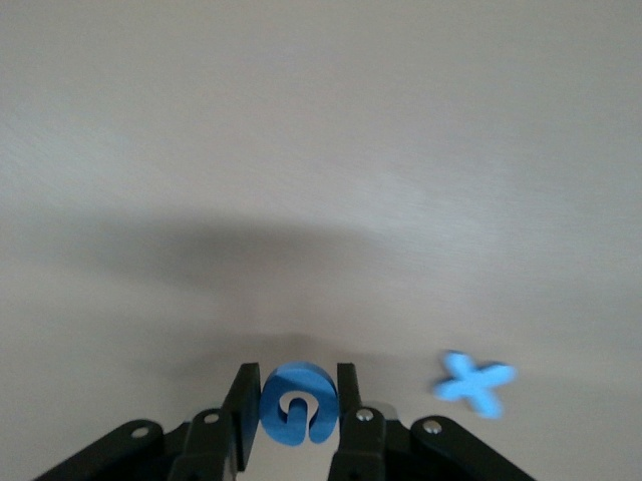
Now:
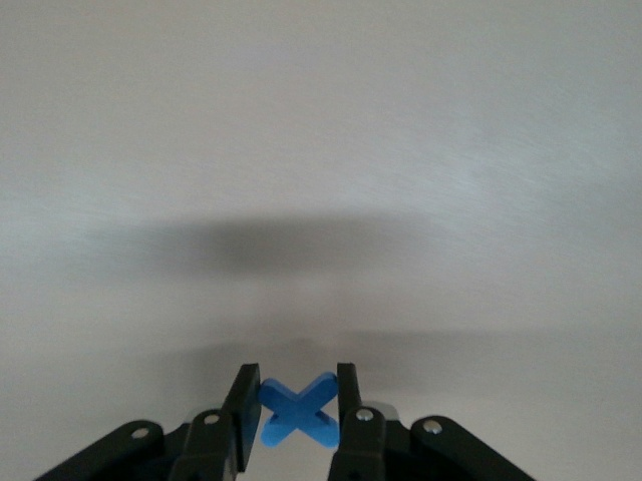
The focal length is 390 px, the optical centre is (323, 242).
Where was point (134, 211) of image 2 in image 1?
[163, 106]
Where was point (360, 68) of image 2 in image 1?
[421, 38]
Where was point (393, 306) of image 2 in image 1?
[388, 268]
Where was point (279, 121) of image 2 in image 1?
[331, 63]
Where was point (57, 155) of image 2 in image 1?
[101, 28]
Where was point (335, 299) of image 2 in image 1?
[335, 246]
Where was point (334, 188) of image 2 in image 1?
[364, 142]
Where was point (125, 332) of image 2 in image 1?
[116, 222]
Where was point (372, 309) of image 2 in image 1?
[367, 266]
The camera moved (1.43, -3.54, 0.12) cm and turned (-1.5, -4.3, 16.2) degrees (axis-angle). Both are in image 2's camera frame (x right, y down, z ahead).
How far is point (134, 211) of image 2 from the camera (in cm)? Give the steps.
Same point in image 1: (163, 106)
Lens distortion: small
Without the rotation = (163, 106) rotated by (1.5, 4.3, -16.2) degrees = (163, 144)
Shift in y = 144 - 211 = -67 px
Pixels from centre = 144 - 242 = -98 px
Depth = (focal length × move down - pixels from centre × move ahead) / shift = (390 × (-3.54) - (-98) × 0.12) / (-67) = (-1380.6 - (-11.76)) / (-67) = -1368.84 / (-67) = 20.4 cm
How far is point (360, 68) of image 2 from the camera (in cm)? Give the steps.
Same point in image 1: (421, 38)
Lens distortion: small
Without the rotation = (421, 38) rotated by (1.5, 4.3, -16.2) degrees = (389, -3)
Shift in y = -3 - 68 = -71 px
Pixels from centre = -3 - 242 = -245 px
Depth = (focal length × move down - pixels from centre × move ahead) / shift = (390 × (-3.54) - (-245) × 0.12) / (-71) = (-1380.6 - (-29.4)) / (-71) = -1351.2 / (-71) = 19.0 cm
